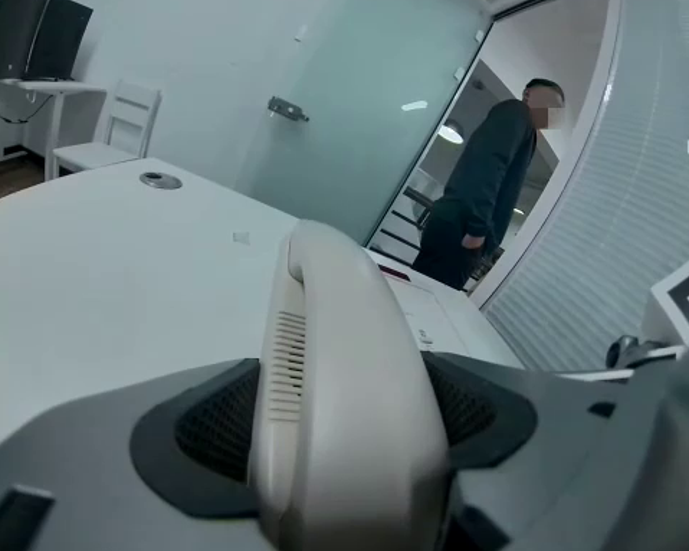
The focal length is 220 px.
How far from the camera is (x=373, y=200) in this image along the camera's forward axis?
4.255ft

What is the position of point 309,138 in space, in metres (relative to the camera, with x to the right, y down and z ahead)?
(-0.186, -0.747, 1.032)

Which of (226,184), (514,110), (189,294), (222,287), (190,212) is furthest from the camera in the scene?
(226,184)

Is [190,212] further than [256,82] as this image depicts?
No

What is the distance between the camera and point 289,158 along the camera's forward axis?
107.8 centimetres

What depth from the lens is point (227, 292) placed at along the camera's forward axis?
6.95 inches

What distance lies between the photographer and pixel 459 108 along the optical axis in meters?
1.87

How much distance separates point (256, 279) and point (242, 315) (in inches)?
2.03

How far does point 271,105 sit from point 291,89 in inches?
6.26

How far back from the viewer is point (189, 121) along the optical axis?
859mm

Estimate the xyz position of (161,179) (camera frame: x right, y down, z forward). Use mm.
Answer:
(-282, -141, 249)

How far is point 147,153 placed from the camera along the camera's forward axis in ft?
2.94

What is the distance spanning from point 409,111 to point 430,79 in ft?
0.80

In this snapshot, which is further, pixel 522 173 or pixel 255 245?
pixel 522 173

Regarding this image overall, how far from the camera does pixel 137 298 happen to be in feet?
0.40

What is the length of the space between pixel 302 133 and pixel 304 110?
126 millimetres

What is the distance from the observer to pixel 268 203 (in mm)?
1199

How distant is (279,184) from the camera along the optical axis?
1149mm

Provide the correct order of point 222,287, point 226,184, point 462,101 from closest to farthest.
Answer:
point 222,287 < point 226,184 < point 462,101

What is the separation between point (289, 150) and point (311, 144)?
4.95 inches

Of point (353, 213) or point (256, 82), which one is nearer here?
point (256, 82)

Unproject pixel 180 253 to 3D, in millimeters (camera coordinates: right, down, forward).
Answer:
(-157, -17, 176)

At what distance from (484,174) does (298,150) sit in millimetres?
928
